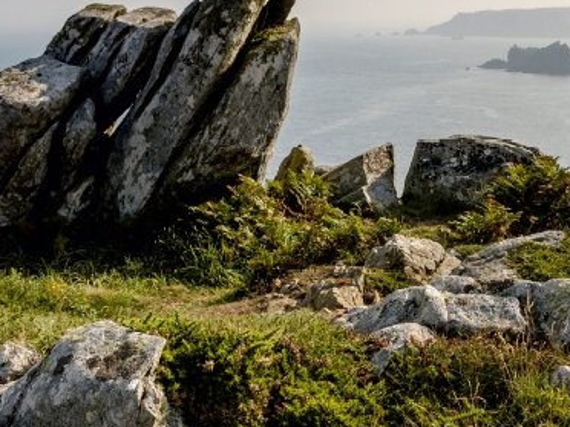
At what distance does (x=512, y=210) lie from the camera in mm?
16258

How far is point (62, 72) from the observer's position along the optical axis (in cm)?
1665

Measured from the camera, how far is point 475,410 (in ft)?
18.6

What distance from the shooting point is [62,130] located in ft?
53.3

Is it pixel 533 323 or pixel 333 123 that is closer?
pixel 533 323

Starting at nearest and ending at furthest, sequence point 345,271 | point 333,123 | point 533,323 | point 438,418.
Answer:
1. point 438,418
2. point 533,323
3. point 345,271
4. point 333,123

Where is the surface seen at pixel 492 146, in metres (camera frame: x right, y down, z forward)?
(6.21, -2.02, 20.01)

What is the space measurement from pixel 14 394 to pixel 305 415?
8.02ft

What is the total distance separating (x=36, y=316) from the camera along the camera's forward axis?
1179 centimetres

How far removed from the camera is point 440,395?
20.1 feet

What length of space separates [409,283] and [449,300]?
3851mm

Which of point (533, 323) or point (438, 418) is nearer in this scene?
point (438, 418)

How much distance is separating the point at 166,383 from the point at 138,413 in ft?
1.34

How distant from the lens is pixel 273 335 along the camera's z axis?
6.78m

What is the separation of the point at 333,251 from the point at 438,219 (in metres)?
4.85

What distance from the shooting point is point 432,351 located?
256 inches

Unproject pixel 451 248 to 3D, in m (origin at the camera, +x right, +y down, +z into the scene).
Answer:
(3.57, 0.76, 14.47)

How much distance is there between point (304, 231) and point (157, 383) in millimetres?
9576

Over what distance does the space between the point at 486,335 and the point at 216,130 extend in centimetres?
1045

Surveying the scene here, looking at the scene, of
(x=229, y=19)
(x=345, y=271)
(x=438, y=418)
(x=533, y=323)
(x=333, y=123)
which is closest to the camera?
(x=438, y=418)

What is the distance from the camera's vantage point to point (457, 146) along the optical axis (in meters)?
20.2

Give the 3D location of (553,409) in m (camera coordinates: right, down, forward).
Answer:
(2.26, 1.66, 5.56)
